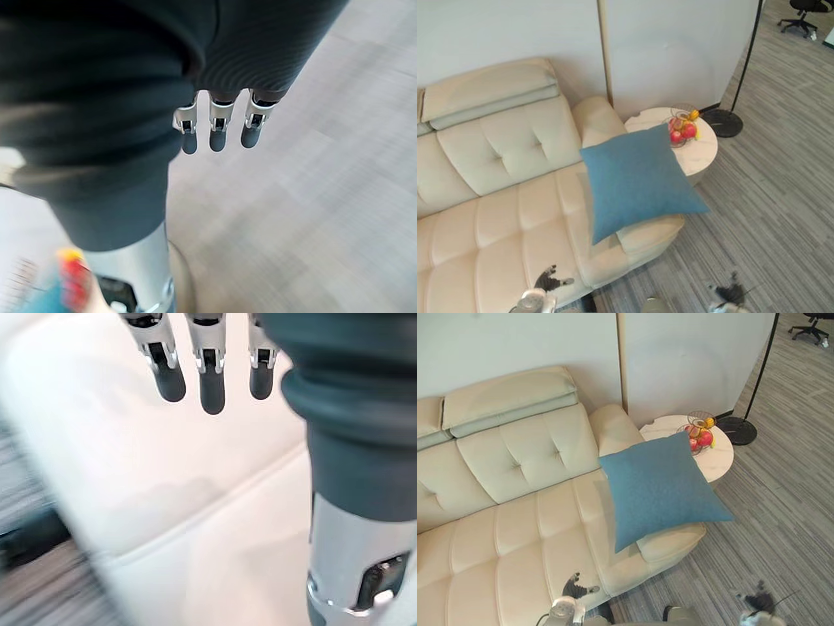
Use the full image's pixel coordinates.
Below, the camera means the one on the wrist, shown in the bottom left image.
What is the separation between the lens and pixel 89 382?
24.6 centimetres

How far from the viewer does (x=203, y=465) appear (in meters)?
0.250

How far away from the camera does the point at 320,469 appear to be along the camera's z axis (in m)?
0.061

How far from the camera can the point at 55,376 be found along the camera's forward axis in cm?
25.0

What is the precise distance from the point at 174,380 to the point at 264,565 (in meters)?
0.166

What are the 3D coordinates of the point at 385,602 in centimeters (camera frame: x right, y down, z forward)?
(4.5, 3.4, 7.2)

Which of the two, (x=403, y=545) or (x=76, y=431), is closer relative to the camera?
(x=403, y=545)

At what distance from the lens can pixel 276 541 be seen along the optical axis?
0.257m

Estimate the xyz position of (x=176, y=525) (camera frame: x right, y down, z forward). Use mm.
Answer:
(-24, 43, 243)

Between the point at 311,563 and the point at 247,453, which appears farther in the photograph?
the point at 247,453

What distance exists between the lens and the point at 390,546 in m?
0.062

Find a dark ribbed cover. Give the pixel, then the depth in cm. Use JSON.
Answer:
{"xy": [400, 344], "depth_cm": 4.3}

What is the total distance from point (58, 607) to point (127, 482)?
42.8 centimetres

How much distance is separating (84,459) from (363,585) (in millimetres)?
228

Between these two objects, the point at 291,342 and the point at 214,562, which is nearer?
the point at 291,342

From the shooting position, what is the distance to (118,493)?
0.815 ft

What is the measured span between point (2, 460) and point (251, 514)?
567 mm

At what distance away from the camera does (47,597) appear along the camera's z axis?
0.565 m
